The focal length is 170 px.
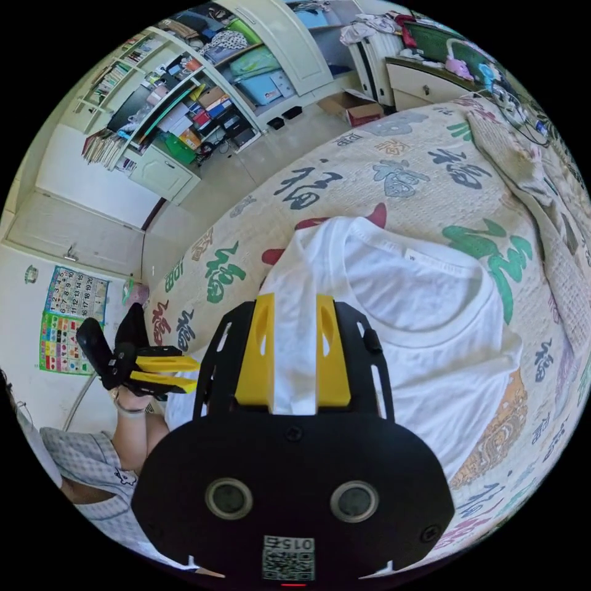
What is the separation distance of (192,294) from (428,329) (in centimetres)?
43.1

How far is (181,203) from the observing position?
59.86 inches

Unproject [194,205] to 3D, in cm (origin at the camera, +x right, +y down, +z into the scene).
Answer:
(-99.3, -90.6, 136.1)

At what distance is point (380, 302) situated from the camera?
193 mm

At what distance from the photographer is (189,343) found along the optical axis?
0.323 meters

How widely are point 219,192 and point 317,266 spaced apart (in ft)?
4.806

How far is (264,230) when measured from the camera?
0.293 m

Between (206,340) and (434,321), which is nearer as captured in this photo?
(434,321)

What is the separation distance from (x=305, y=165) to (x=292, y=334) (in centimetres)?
32.5

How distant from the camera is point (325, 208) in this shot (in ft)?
0.823

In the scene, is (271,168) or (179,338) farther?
(271,168)

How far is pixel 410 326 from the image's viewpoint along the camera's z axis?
0.572ft

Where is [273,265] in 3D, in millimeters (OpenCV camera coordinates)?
(-38, -55, 269)

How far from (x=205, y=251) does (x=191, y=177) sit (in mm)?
1758

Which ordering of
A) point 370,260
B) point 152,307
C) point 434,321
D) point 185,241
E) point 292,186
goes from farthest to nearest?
1. point 185,241
2. point 152,307
3. point 292,186
4. point 370,260
5. point 434,321

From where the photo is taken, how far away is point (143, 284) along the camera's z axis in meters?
1.486

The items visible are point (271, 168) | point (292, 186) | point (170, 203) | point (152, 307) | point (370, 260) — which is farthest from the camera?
point (170, 203)

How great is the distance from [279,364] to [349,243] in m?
0.193

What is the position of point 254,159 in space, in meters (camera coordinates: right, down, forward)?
(-0.348, -1.152, 1.124)

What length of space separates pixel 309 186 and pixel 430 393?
1.200 feet

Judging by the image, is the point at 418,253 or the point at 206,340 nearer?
the point at 418,253

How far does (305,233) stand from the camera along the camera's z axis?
0.827 ft

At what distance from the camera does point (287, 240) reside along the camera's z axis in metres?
0.268
